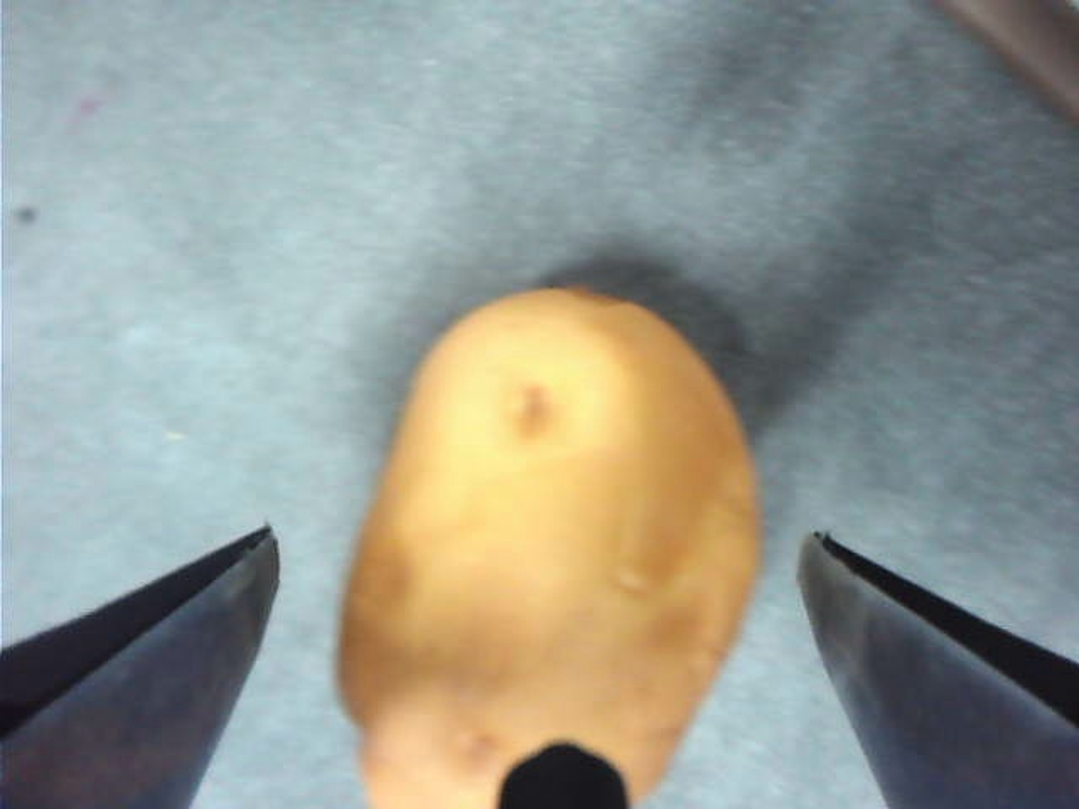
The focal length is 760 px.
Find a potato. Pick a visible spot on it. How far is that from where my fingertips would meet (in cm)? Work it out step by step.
Where the fingertips would meet: pixel (552, 548), depth ≈ 13.4 cm
Potato: pixel (548, 540), depth ≈ 9.9 cm
Forward = object depth − fingertip depth = 9.9 − 13.4 = -3.5 cm
Right of the fingertips ≈ 0.0 cm
Down from the fingertips ≈ -0.8 cm
Total distance = √(forward² + right² + down²) = √((-3.5)² + 0.0² + (-0.8)²) = 3.6 cm
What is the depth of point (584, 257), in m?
0.145
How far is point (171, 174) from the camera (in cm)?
14.7
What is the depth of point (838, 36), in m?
0.136
